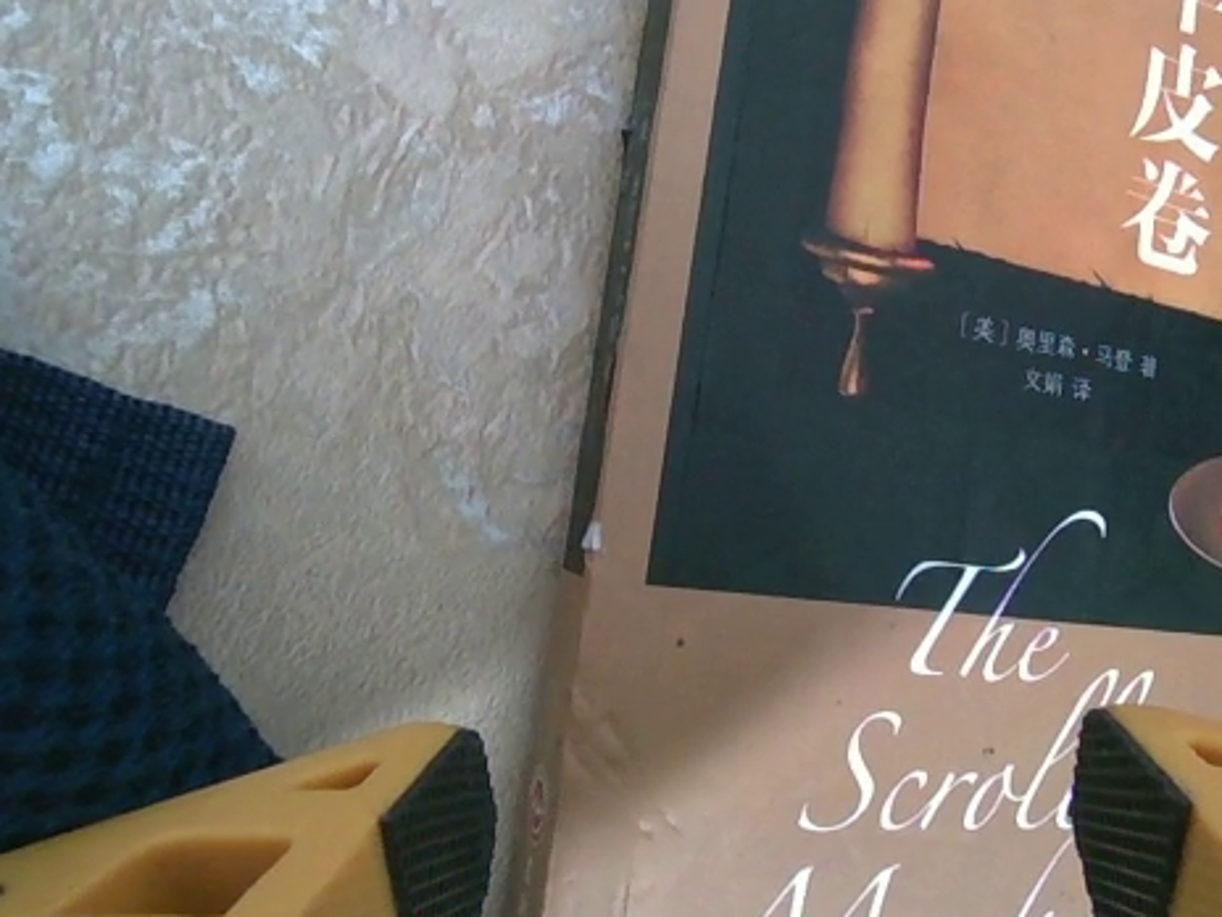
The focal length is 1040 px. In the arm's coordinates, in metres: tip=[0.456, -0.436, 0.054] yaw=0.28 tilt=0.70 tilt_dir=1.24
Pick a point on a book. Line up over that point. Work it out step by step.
Book: pixel (1075, 256)
Going straight down, the gripper lands at: (694, 722)
Offset right in the picture ≈ 0.051 m
Offset up in the picture ≈ 0.056 m
Picture right, in the arm's axes = (cos(yaw), sin(yaw)) = (cos(0.28), sin(0.28)) = (0.961, 0.276)
Picture up, in the arm's axes = (-sin(yaw), cos(yaw)) = (-0.276, 0.961)
Move = offset right × picture right + offset up × picture up = 0.051 × (0.961, 0.276) + 0.056 × (-0.276, 0.961) = (0.034, 0.068) m
New position = tip + move = (0.456, -0.436) + (0.034, 0.068) = (0.490, -0.368) m
Distance to move = √(0.034² + 0.068²) = 0.076 m
Lined up before moving (within 0.02 m)? 0.076 ≥ 0.02, so no
